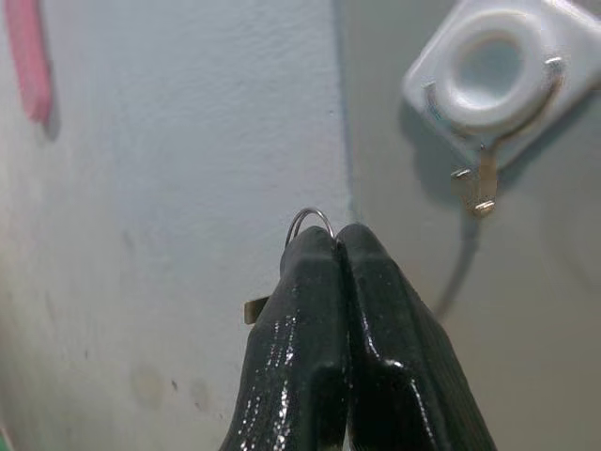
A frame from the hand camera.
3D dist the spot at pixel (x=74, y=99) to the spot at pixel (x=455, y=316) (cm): 41.2
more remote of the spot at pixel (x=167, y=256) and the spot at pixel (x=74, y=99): spot at pixel (x=74, y=99)
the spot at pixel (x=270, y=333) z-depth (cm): 6.3
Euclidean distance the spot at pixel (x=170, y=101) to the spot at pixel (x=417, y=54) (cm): 18.3
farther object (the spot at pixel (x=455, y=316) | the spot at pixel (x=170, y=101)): spot at pixel (x=170, y=101)
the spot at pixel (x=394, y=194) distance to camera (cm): 14.6
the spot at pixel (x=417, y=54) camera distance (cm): 13.0
